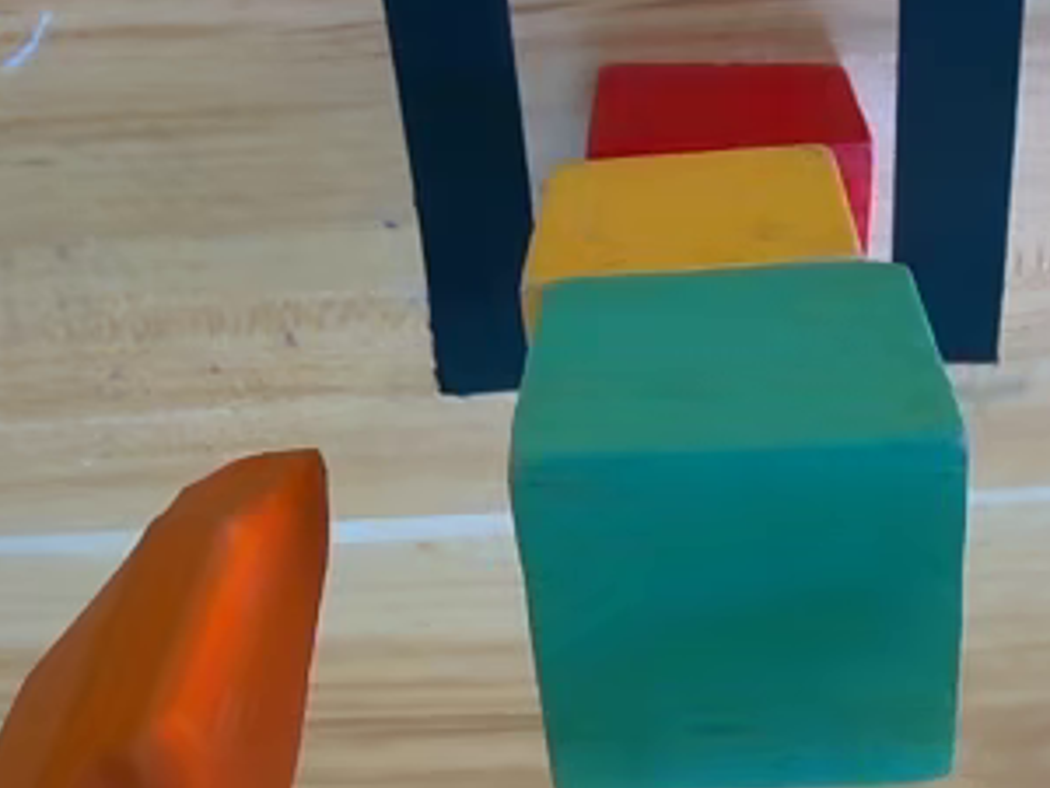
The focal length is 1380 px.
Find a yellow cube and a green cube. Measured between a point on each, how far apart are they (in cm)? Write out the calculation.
Yellow cube: at (691, 215), depth ≈ 17.0 cm
Green cube: at (740, 523), depth ≈ 11.9 cm
Offset across the image ≈ 3.4 cm
Depth offset = 17.0 − 11.9 = 5.1 cm
Total distance = √(offset across the image² + depth offset²) = √(3.4² + 5.1²) = 6.1 cm
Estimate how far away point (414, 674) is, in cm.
28.8
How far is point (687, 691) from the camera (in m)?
0.13
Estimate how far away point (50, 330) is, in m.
0.25
